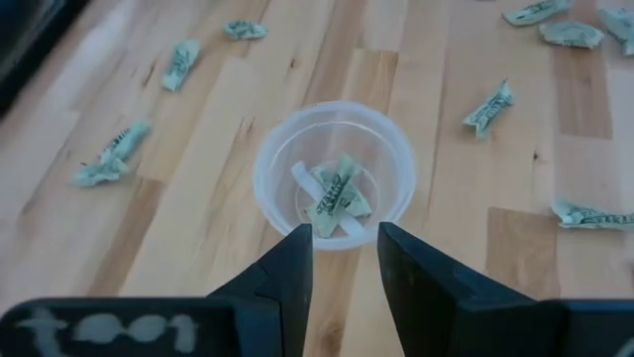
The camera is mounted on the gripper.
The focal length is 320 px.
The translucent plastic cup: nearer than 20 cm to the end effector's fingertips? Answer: yes
